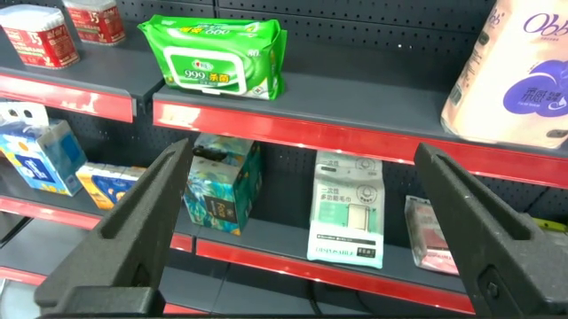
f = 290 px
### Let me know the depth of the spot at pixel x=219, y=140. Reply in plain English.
Roughly 25.9 inches.

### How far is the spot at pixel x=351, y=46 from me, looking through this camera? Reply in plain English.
23.6 inches from the camera.

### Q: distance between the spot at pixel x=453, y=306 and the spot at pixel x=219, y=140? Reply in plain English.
It's about 25.1 inches.

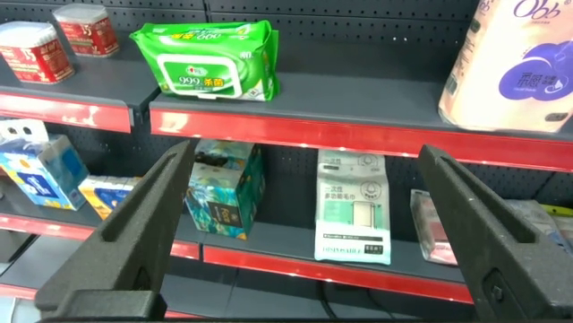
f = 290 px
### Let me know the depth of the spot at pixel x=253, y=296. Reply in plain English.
Roughly 36.2 inches.

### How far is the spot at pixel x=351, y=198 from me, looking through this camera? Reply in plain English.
26.6 inches from the camera.

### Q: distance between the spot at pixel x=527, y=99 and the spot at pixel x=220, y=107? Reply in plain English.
It's about 15.4 inches.

